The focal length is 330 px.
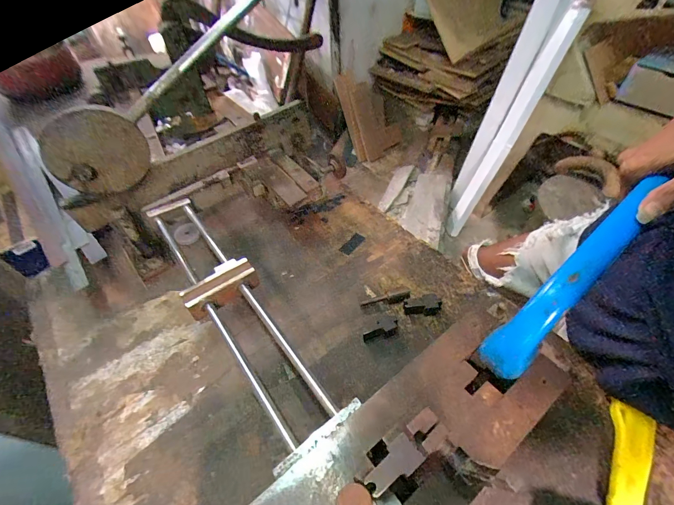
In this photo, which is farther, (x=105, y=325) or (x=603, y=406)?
(x=105, y=325)

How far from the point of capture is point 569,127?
4.262 feet

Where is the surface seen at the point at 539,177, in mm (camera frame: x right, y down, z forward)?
(1016, -376, 1646)

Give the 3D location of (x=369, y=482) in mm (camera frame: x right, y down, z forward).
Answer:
(25, 178, 254)

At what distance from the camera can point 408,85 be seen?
6.999ft

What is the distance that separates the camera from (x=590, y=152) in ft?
4.159

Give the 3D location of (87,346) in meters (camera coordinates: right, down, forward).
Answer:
(-0.385, 0.145, 0.505)

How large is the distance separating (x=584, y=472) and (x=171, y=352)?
546mm

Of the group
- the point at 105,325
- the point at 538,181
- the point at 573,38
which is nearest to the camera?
the point at 105,325

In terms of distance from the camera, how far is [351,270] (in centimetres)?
57.4

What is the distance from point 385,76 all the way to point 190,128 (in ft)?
5.264

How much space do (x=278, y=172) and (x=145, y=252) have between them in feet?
0.883

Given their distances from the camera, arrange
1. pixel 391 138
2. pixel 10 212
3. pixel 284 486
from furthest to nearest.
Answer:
pixel 391 138
pixel 10 212
pixel 284 486

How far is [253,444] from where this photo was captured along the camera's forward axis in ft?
1.317

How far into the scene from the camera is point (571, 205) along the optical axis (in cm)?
117.3

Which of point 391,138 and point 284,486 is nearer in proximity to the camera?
point 284,486

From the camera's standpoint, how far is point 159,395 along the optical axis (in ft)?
1.473

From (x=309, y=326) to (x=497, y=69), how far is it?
83.05 inches

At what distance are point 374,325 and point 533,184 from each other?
1585 mm

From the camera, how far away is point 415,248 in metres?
0.596

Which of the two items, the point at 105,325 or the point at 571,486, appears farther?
the point at 105,325

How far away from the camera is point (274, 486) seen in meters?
0.277

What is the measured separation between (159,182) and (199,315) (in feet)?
0.782
